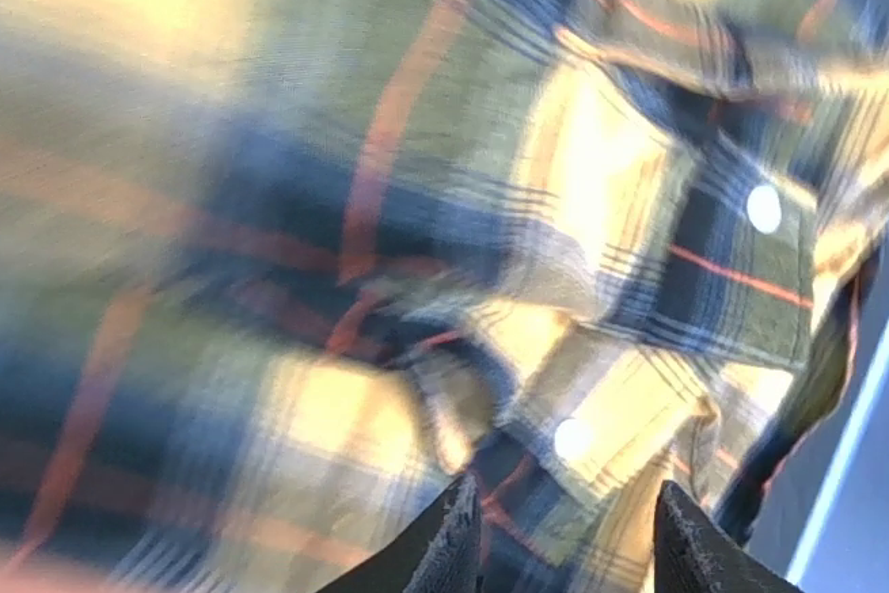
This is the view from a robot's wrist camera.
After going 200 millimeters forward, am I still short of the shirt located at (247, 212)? No
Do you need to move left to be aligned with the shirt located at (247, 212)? Yes
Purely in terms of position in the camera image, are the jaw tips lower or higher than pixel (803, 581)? Higher
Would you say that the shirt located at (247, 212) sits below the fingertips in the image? No
